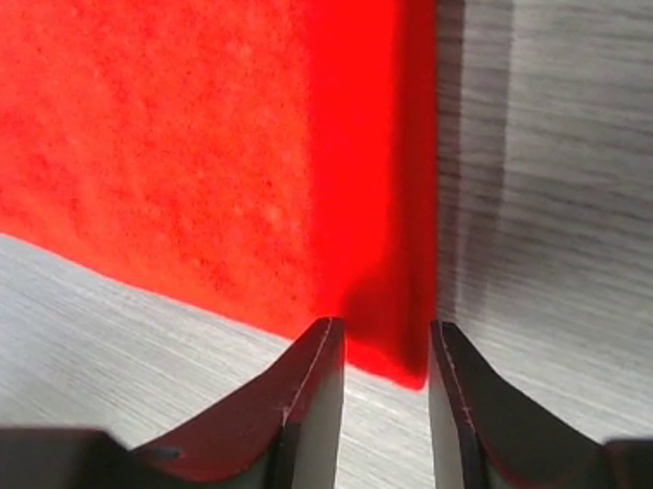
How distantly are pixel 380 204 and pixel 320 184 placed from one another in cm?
1.5

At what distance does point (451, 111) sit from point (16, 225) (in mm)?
157

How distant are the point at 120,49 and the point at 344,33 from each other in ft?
0.211

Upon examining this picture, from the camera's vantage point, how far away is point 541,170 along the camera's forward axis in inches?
5.06

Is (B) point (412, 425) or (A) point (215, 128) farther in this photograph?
(B) point (412, 425)

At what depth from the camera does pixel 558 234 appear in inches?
5.22

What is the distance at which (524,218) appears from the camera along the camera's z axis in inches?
5.35

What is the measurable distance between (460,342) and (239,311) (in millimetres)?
78

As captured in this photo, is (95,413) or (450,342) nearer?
(450,342)

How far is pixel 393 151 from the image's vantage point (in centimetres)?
13.6

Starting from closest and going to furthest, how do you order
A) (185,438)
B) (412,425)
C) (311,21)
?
(185,438) → (311,21) → (412,425)

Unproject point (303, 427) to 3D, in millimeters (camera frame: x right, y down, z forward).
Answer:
(-3, 23, 86)

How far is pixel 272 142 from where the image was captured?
0.152 metres

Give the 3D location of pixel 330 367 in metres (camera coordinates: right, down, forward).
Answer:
(0.001, 0.022, 0.120)

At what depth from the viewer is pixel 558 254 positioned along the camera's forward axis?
5.31 inches

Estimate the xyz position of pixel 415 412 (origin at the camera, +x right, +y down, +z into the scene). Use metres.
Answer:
(0.025, 0.047, 0.186)

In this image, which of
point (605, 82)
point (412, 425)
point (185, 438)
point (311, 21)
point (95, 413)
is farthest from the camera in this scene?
point (95, 413)

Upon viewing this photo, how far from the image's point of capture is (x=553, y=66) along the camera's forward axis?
0.118 m

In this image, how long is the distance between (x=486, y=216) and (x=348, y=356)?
0.170 feet

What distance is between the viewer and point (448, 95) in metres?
0.134

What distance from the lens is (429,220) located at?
0.145 metres

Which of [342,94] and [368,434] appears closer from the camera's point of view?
[342,94]

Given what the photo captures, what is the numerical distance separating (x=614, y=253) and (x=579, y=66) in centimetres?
3.7
